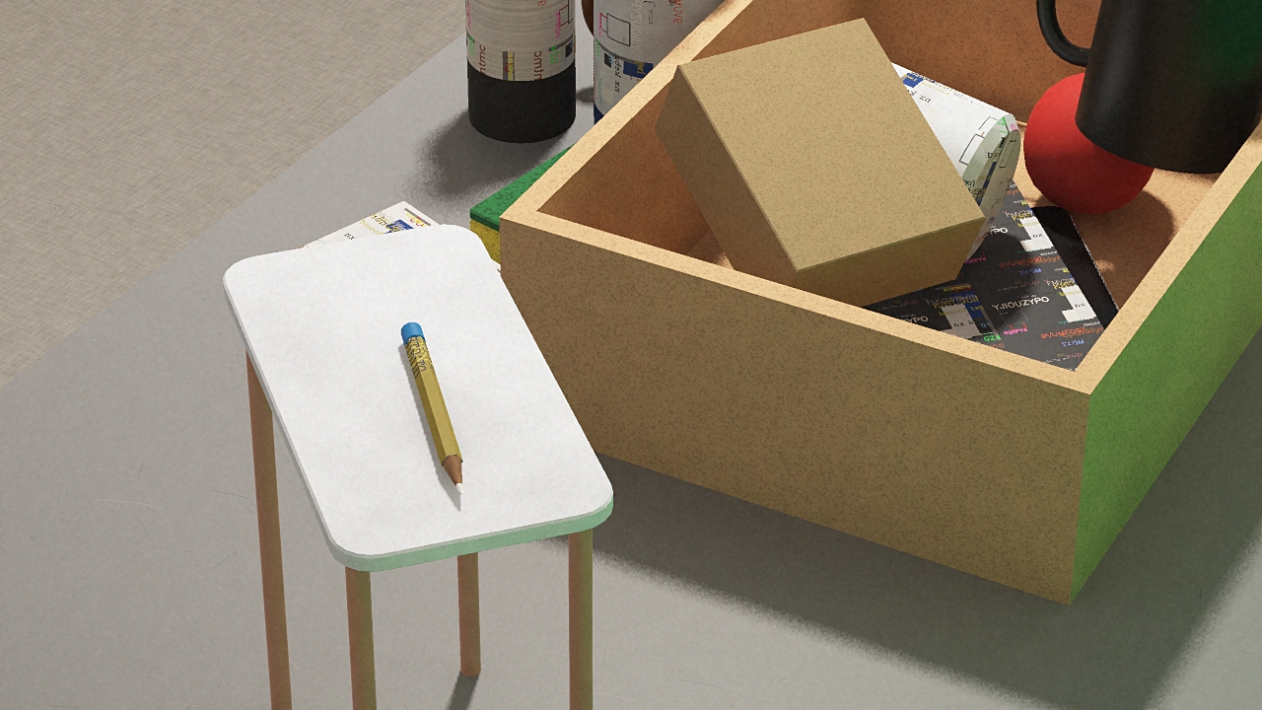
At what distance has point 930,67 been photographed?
6.516 ft

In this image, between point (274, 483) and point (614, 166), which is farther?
point (614, 166)

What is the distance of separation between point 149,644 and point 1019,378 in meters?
0.41

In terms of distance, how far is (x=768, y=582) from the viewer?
163.6cm

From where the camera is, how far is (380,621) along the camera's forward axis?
5.285ft

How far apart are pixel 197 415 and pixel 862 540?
1.106 feet

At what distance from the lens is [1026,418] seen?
5.175ft

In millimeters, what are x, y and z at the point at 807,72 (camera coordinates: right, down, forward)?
(85, -136, 1695)

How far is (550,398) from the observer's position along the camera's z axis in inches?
53.81

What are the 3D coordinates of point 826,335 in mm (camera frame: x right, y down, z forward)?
(89, -9, 1609)

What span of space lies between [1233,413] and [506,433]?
526mm

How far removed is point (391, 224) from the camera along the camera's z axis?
72.24 inches

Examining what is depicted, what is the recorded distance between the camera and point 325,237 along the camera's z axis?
1.82 meters

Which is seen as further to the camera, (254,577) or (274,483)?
(254,577)

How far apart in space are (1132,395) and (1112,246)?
25.7 centimetres

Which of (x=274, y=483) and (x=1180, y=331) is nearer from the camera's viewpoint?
(x=274, y=483)

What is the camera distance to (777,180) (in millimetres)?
1653
